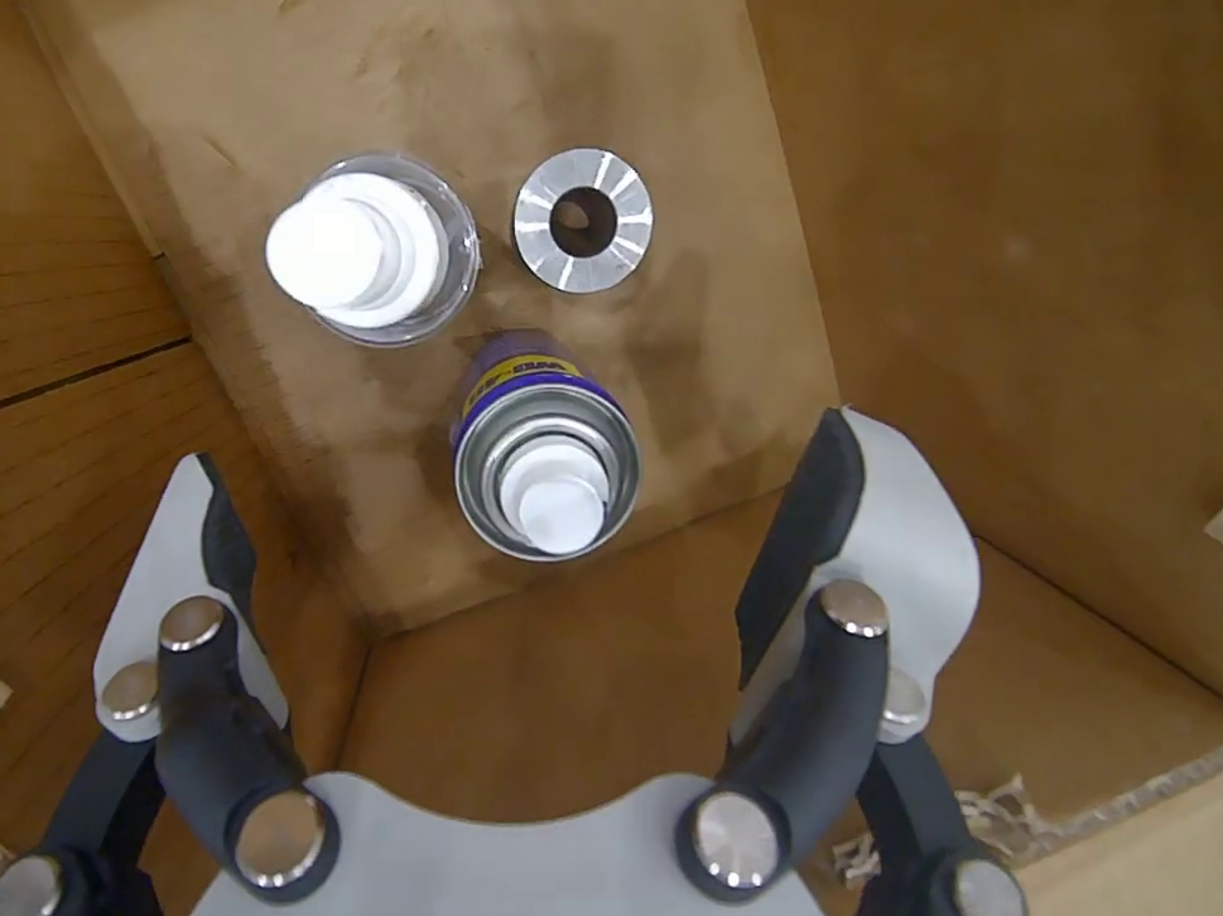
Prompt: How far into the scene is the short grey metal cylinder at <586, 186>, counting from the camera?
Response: The depth is 17.4 cm.

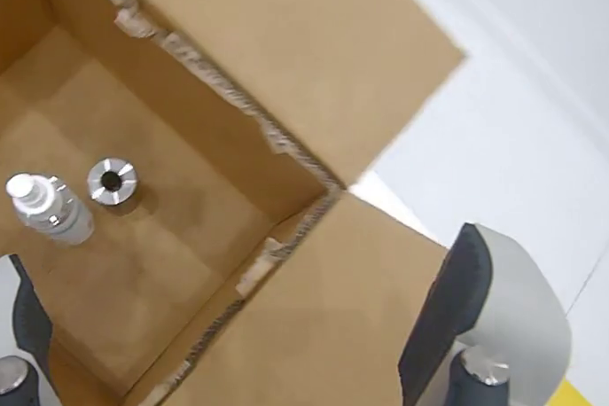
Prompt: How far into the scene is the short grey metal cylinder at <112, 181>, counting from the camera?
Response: The depth is 36.0 cm.

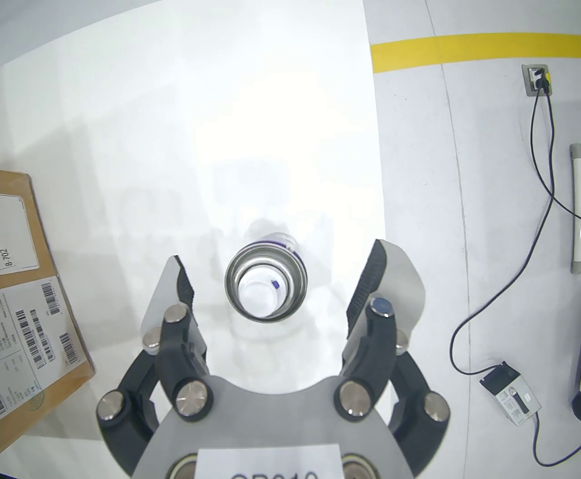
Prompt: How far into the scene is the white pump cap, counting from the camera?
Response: The depth is 9.0 cm.

